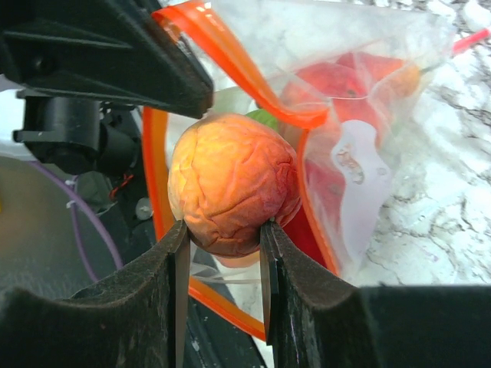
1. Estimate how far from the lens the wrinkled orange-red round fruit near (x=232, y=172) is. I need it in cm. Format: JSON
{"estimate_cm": 12.6}
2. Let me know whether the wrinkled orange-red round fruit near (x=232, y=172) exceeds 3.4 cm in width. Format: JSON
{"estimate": true}
